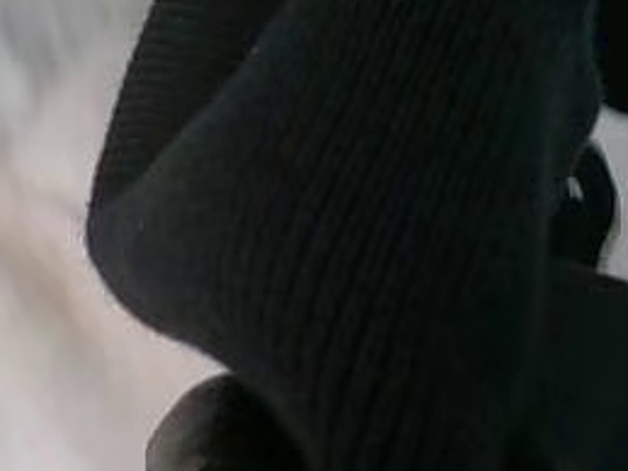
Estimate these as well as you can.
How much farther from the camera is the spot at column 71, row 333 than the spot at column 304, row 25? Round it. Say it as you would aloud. sixty-one centimetres
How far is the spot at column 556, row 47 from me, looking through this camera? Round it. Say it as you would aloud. eight centimetres
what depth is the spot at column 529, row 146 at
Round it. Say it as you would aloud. seven centimetres
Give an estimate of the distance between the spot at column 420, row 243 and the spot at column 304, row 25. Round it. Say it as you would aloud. two centimetres
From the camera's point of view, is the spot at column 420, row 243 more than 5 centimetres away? yes
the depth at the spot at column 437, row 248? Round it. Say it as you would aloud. seven centimetres
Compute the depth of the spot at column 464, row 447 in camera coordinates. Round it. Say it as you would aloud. six centimetres
